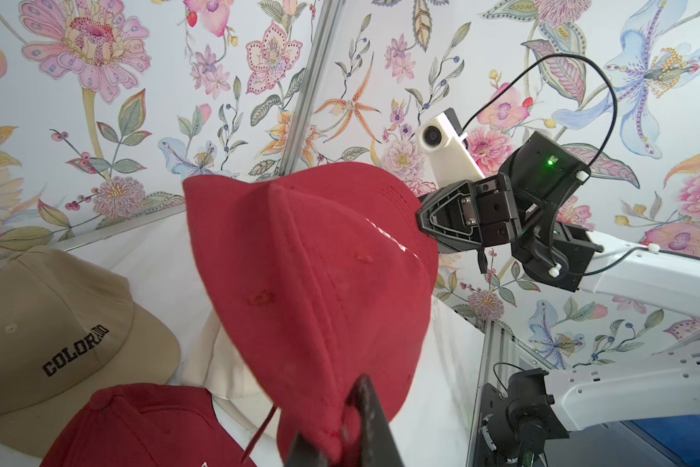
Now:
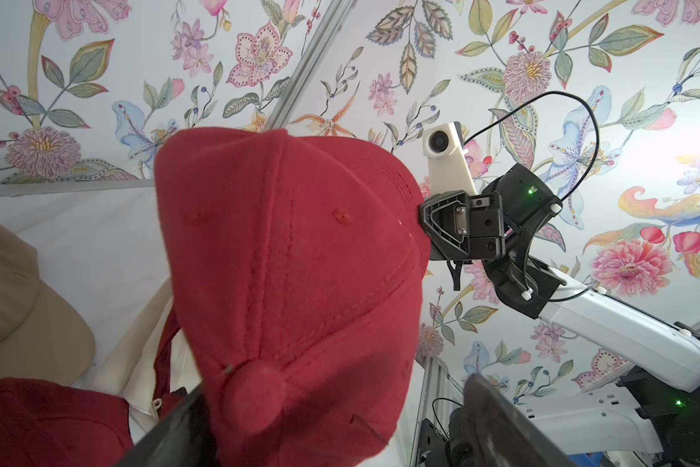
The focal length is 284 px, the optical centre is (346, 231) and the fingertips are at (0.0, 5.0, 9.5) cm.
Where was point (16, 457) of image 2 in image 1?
[131, 442]
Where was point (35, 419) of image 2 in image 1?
[140, 413]
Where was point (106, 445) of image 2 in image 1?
[195, 427]
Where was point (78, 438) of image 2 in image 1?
[173, 424]
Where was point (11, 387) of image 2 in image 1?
[121, 392]
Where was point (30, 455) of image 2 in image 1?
[141, 440]
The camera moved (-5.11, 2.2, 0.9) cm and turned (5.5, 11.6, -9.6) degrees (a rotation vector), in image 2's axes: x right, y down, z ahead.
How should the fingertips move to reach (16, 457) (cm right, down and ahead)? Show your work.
Same point in image 1: (131, 442)
Lens distortion: small, but non-square pixels can throw off triangulation
Depth ~ 16.3 cm
Right of the camera ~ -19.0 cm
Down from the camera ~ 12.2 cm
Offset = (right, down, depth) - fingertips = (-19.0, 12.2, 16.3) - (0.0, 5.0, 9.5) = (-19.0, 7.2, 6.8) cm
Is that point where the fingertips would close? no
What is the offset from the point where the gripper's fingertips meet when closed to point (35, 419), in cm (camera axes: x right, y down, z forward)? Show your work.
Same point in image 1: (140, 413)
Lens distortion: small, but non-square pixels can throw off triangulation
Depth ~ 18.5 cm
Right of the camera ~ -20.3 cm
Down from the camera ~ 11.5 cm
Offset = (right, down, depth) - fingertips = (-20.3, 11.5, 18.5) - (0.0, 5.0, 9.5) = (-20.3, 6.5, 9.0) cm
Is that point where the fingertips would close? no
